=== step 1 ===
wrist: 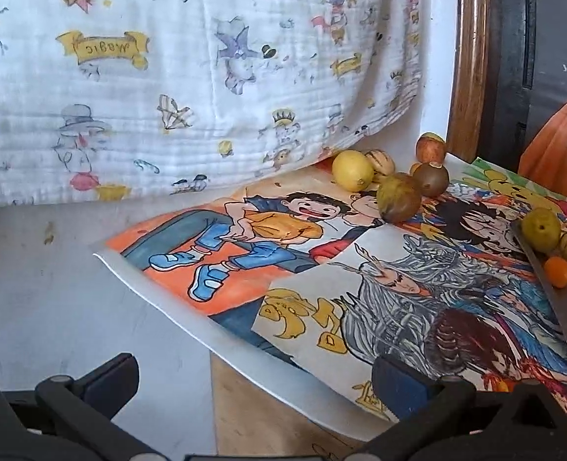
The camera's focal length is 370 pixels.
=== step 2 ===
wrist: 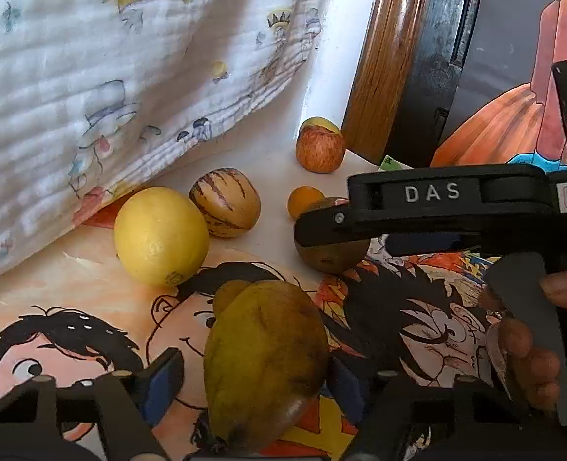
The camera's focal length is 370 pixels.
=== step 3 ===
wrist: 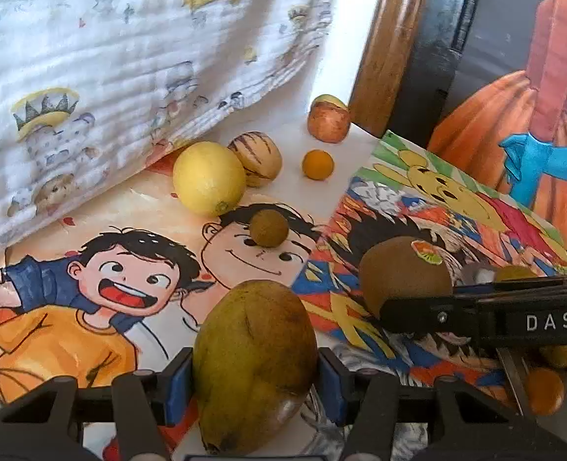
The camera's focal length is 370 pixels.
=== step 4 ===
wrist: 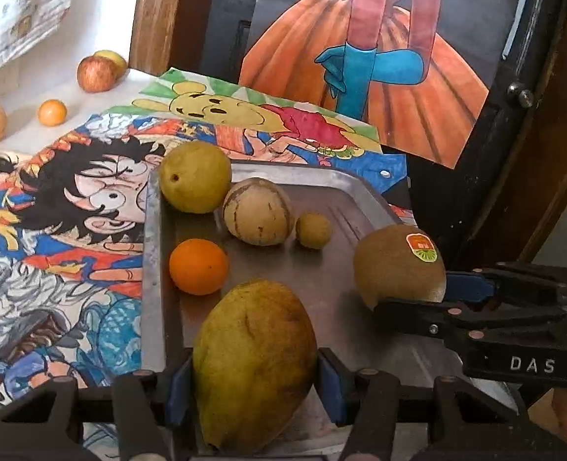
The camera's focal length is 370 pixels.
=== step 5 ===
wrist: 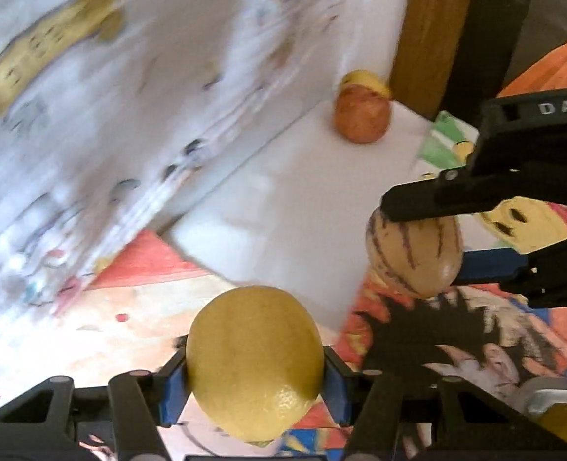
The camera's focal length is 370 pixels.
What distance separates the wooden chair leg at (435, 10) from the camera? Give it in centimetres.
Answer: 34.4 cm.
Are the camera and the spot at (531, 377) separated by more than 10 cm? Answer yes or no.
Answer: Yes.
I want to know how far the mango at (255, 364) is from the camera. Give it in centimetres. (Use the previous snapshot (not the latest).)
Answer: Close to 11.3 cm.
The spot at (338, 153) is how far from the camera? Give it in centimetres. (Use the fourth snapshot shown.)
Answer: The spot at (338, 153) sits about 38.9 cm away.
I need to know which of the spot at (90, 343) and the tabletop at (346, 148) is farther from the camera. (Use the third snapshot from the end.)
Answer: My answer is the tabletop at (346, 148).
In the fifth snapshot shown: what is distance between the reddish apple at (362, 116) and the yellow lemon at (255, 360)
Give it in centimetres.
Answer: They're about 28.9 cm apart.
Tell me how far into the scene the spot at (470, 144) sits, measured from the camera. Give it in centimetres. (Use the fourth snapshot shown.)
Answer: I'd estimate 86.1 cm.
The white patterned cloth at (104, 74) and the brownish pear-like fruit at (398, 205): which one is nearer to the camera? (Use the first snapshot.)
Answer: Closer: the white patterned cloth
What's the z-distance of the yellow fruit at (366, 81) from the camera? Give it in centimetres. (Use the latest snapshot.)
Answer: It's about 38.2 cm away.
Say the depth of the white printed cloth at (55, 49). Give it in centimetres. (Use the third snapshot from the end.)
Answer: About 12.1 cm.
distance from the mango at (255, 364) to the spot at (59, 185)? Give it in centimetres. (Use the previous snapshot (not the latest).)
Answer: Close to 24.0 cm.
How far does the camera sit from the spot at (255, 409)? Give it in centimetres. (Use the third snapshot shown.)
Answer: Somewhere near 11.0 cm.
